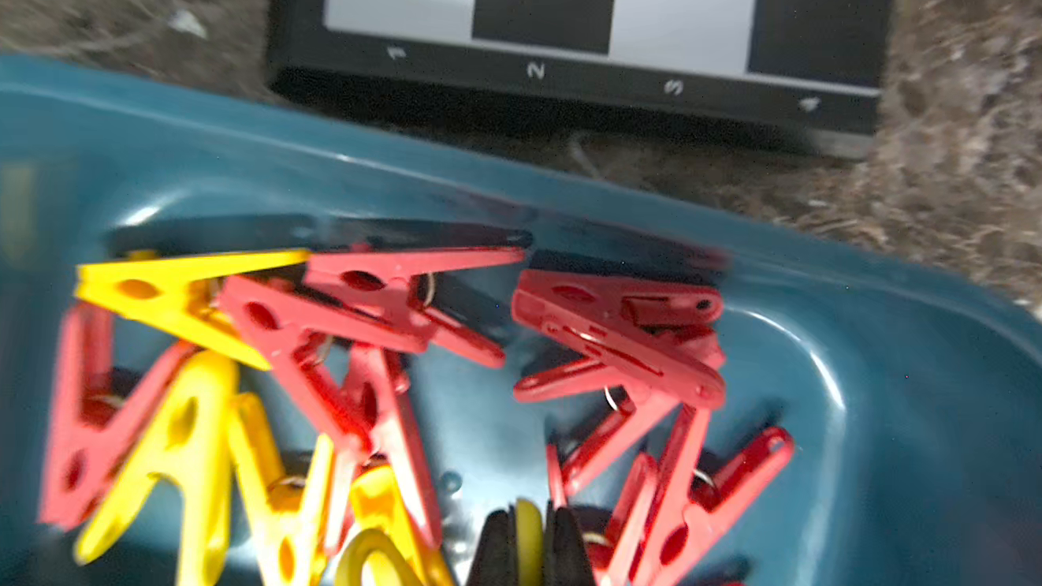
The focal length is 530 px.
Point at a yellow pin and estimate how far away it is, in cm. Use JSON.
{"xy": [182, 445], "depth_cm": 13.9}
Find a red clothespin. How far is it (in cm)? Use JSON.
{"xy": [371, 281], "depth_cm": 14.3}
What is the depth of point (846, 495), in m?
0.152
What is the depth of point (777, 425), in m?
0.153
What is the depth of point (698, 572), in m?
0.155
